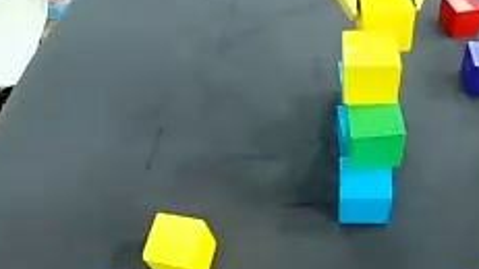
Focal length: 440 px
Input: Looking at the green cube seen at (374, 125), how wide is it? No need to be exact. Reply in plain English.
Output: The green cube seen at (374, 125): about 31 millimetres.
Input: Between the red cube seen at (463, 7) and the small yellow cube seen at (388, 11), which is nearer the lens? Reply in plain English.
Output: The small yellow cube sits closer.
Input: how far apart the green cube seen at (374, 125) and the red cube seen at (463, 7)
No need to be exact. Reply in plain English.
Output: Just about 188 millimetres.
